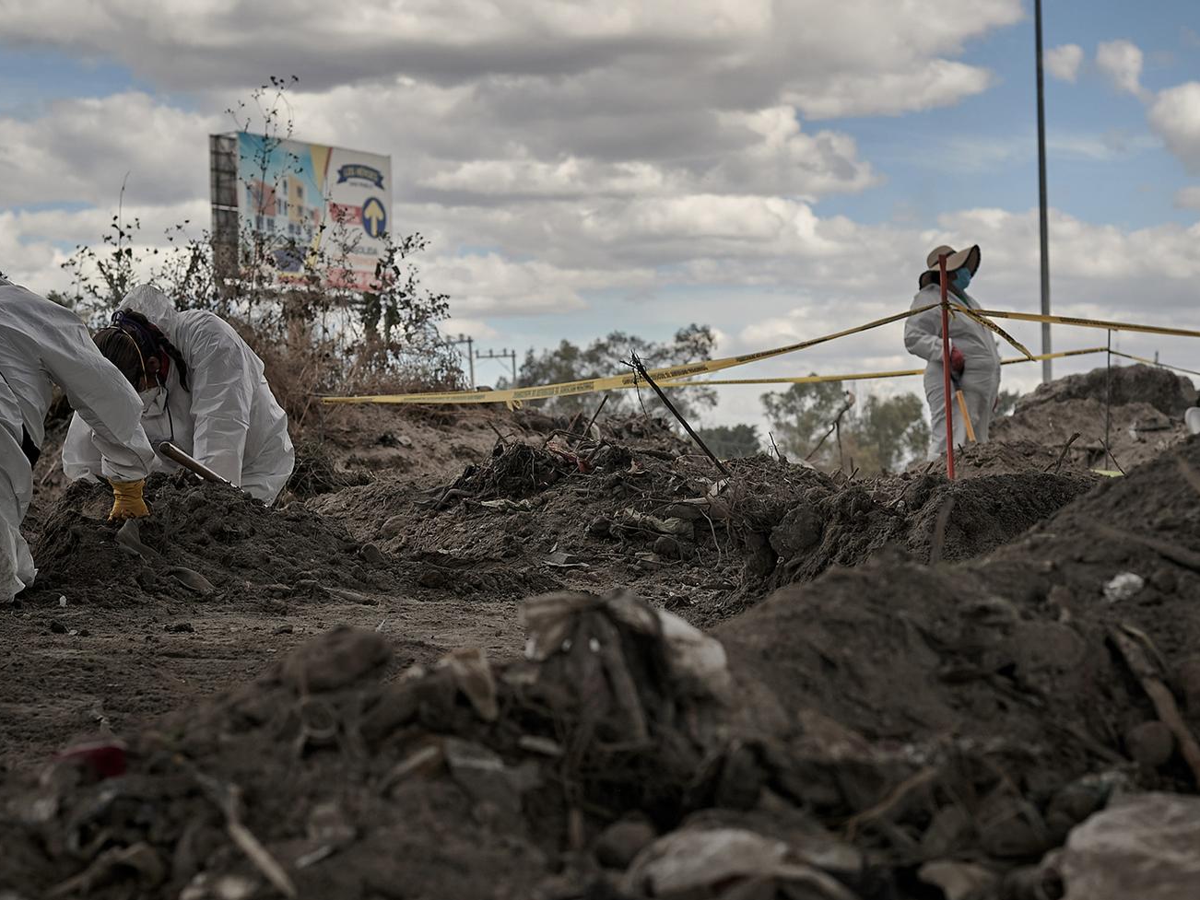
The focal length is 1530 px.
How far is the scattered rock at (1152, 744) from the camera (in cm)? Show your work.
Edge pixels: (1124, 744), (1174, 744)
Real size: about 11.4 cm
Size in the image = 1174 - 1124 = 50 px
Depth = focal length * real size / size in the image = 1530 * 11.4 / 50 = 348.8 cm
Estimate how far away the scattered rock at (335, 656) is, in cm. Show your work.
Edge pixels: (285, 683), (385, 637)
Real size: about 23.5 cm
Size in the image = sqrt((385 - 285)^2 + (683 - 637)^2) = 110 px
Depth = focal length * real size / size in the image = 1530 * 23.5 / 110 = 326.9 cm
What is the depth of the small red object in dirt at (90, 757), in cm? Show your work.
Edge pixels: (59, 759), (128, 749)
Real size: about 14.1 cm
Size in the image = sqrt((128 - 59)^2 + (759 - 749)^2) = 70 px
Depth = focal length * real size / size in the image = 1530 * 14.1 / 70 = 308.2 cm
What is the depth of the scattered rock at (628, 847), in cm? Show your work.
Edge pixels: (600, 864), (645, 821)
Real size: about 11.6 cm
Size in the image = sqrt((645 - 600)^2 + (864 - 821)^2) = 62 px
Depth = focal length * real size / size in the image = 1530 * 11.6 / 62 = 286.3 cm
